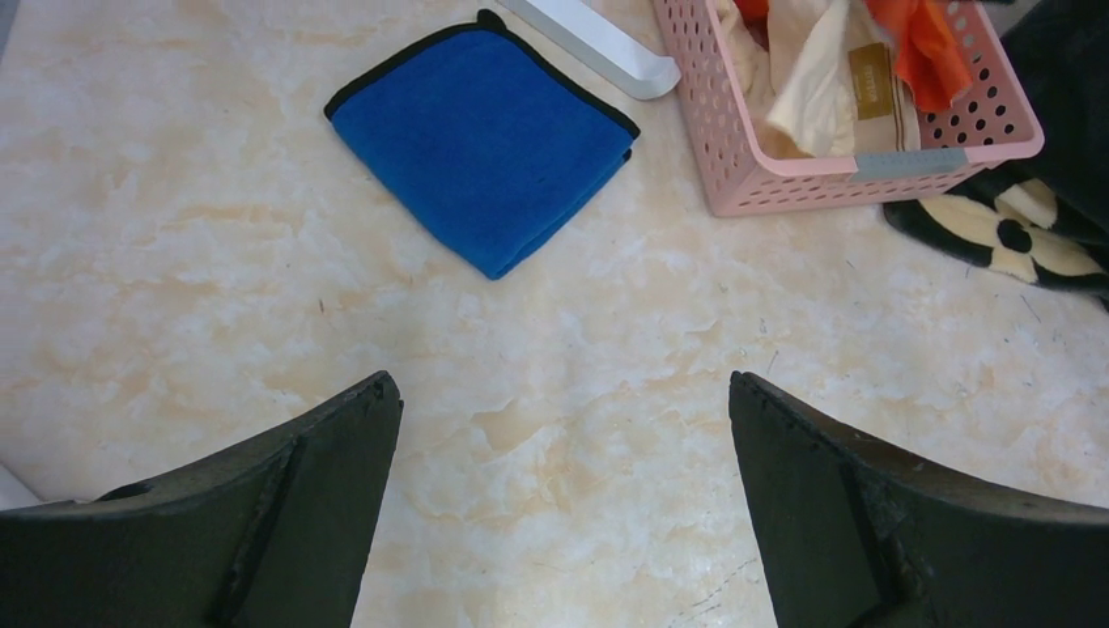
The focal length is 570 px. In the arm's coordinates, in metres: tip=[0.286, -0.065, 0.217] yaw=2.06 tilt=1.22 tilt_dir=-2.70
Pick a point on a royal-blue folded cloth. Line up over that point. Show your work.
Royal-blue folded cloth: at (484, 136)
Going straight down, the gripper lands at: (516, 459)
Error right in the image ~ -0.029 m
Error up in the image ~ 0.207 m
Image right, in the arm's axes = (cos(yaw), sin(yaw)) = (cos(2.06), sin(2.06)) = (-0.470, 0.883)
Image up, in the arm's axes = (-sin(yaw), cos(yaw)) = (-0.883, -0.470)
Move = error right * image right + error up * image up = -0.029 * (-0.470, 0.883) + 0.207 * (-0.883, -0.470) = (-0.169, -0.123) m
Goal = tip + move = (0.286, -0.065) + (-0.169, -0.123) = (0.117, -0.188) m
Length of the move = sqrt((-0.169)**2 + (-0.123)**2) = 0.209 m
Lined up already (within 0.02 m)? 0.209 >= 0.02, so no
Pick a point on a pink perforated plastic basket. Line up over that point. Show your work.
Pink perforated plastic basket: at (785, 185)
Going straight down, the gripper lands at: (516, 459)
Error right in the image ~ 0.159 m
Error up in the image ~ 0.163 m
Image right, in the arm's axes = (cos(yaw), sin(yaw)) = (cos(2.06), sin(2.06)) = (-0.470, 0.883)
Image up, in the arm's axes = (-sin(yaw), cos(yaw)) = (-0.883, -0.470)
Move = error right * image right + error up * image up = 0.159 * (-0.470, 0.883) + 0.163 * (-0.883, -0.470) = (-0.219, 0.064) m
Goal = tip + move = (0.286, -0.065) + (-0.219, 0.064) = (0.067, -0.001) m
Length of the move = sqrt((-0.219)**2 + 0.064**2) = 0.228 m
Lined up already (within 0.02 m)? 0.228 >= 0.02, so no
